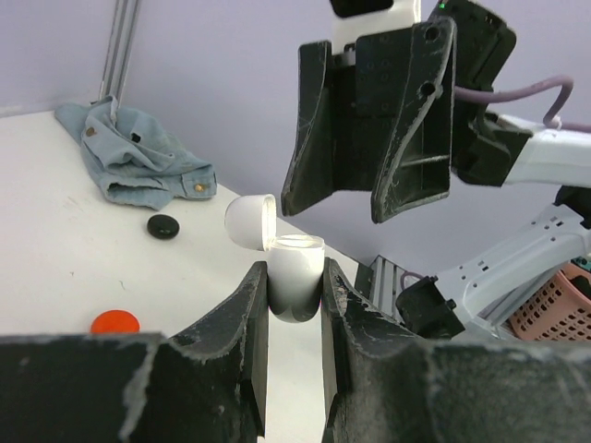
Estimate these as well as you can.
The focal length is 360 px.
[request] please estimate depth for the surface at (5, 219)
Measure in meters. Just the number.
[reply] 0.461
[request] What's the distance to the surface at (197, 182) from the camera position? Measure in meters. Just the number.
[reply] 0.691
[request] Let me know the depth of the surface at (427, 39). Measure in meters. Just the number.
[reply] 0.199
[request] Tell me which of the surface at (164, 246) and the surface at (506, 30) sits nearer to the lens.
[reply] surface at (506, 30)
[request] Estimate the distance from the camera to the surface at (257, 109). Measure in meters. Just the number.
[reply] 0.768
